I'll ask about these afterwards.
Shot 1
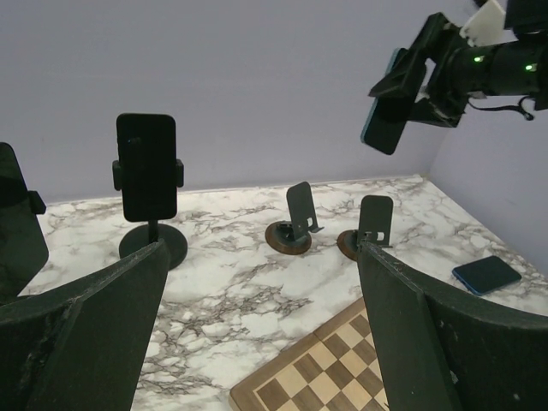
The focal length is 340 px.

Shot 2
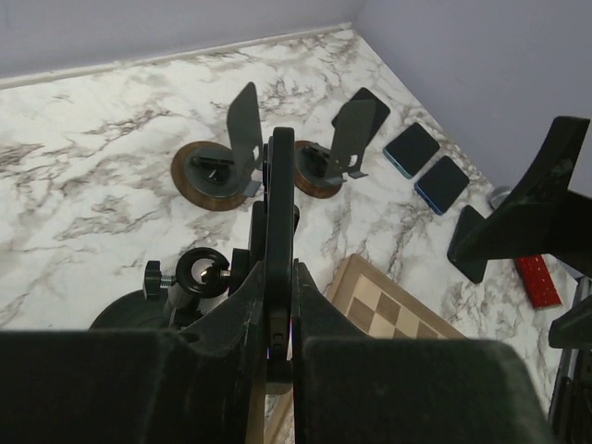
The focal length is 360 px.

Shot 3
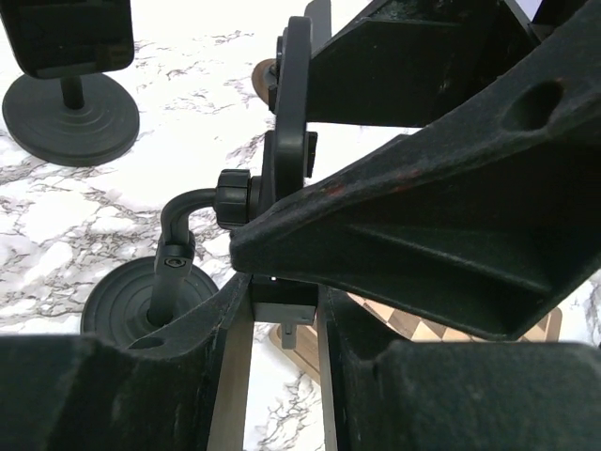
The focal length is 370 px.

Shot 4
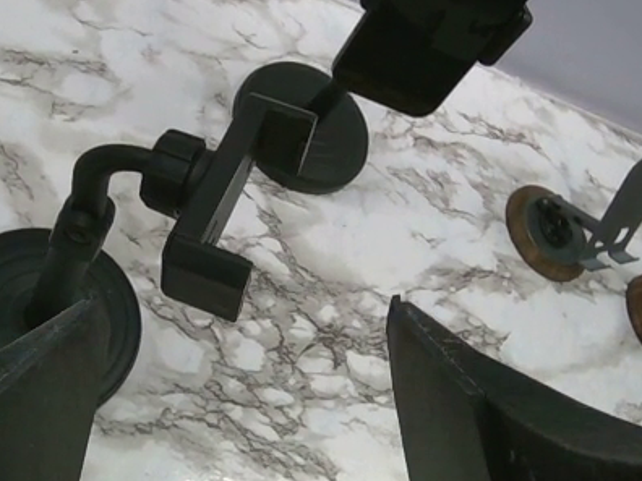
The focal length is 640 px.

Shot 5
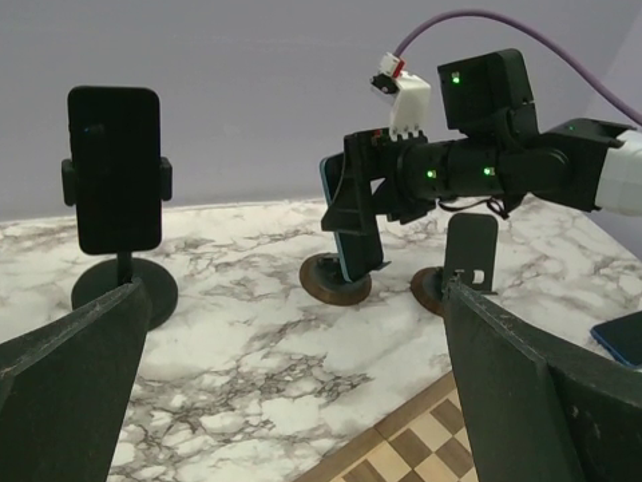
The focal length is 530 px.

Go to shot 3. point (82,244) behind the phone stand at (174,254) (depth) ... 11.6 cm.
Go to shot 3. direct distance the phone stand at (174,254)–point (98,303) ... 13.9 cm.
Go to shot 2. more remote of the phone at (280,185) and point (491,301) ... Point (491,301).
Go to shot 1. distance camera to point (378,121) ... 46.3 cm.
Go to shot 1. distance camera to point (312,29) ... 63.1 cm.
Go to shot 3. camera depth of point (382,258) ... 9.6 cm.
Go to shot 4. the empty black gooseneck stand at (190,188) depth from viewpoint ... 18.4 cm.
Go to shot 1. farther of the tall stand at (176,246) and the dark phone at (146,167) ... The tall stand.
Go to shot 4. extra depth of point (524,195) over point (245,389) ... 20.0 cm.
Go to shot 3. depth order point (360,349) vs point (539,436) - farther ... Point (360,349).
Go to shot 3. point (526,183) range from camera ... 7.3 cm.
